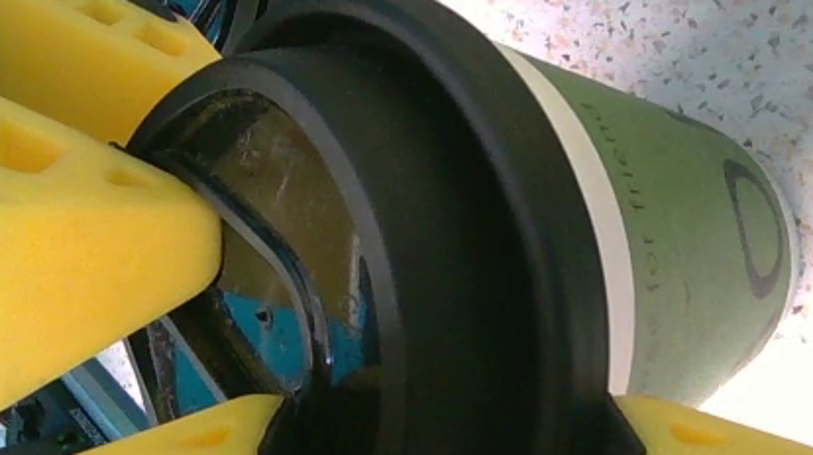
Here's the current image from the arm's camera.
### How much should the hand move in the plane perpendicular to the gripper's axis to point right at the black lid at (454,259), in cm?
right by 0.0 and up by 2.6

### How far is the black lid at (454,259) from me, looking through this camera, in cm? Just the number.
8.1

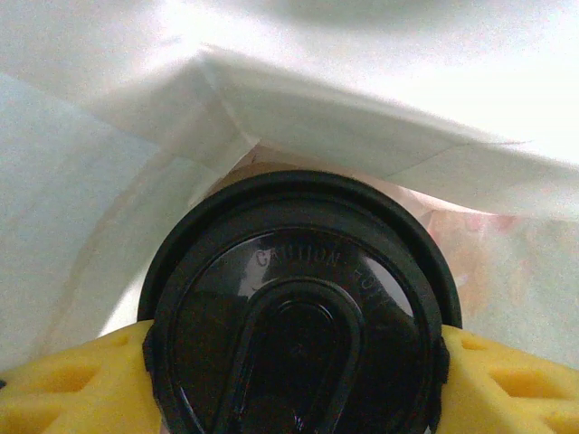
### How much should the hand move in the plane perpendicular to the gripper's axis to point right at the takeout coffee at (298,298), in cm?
right by 0.1 and up by 1.8

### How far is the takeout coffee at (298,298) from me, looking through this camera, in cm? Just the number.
8.2

